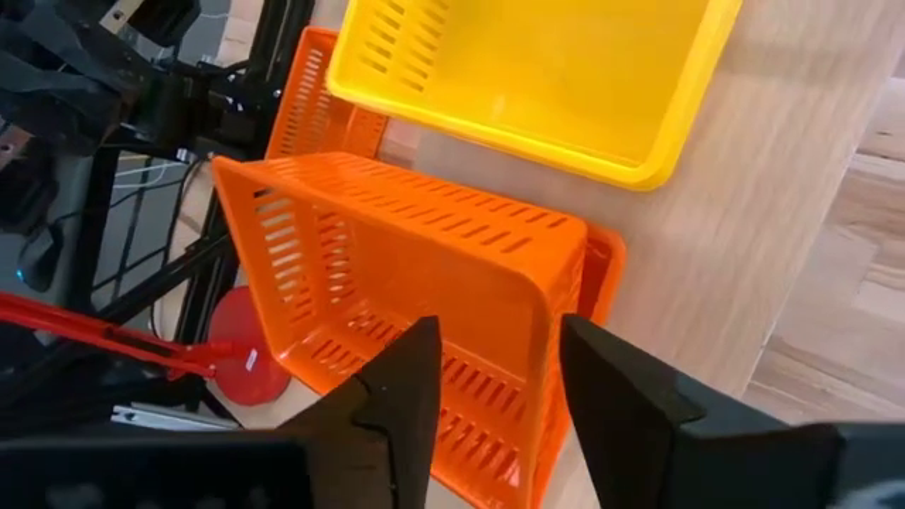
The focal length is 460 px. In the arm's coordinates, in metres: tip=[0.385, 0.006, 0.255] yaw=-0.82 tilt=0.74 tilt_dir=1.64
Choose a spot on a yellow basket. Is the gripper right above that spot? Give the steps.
Yellow basket: at (563, 82)
Spot straight below the gripper: (636, 314)
Gap right in the picture ≈ -0.027 m
Gap up in the picture ≈ 0.110 m
Picture right, in the arm's axes = (cos(yaw), sin(yaw)) = (cos(-0.82), sin(-0.82)) = (0.682, -0.731)
Picture up, in the arm's axes = (-sin(yaw), cos(yaw)) = (0.731, 0.682)
Move = gap right · picture right + gap up · picture up = -0.027 · (0.682, -0.731) + 0.110 · (0.731, 0.682) = (0.062, 0.095) m
Goal = tip + move = (0.385, 0.006) + (0.062, 0.095) = (0.447, 0.101) m
Distance to move = √(0.062² + 0.095²) = 0.113 m
Lined up (within 0.02 m)? 0.113 ≥ 0.02, so no
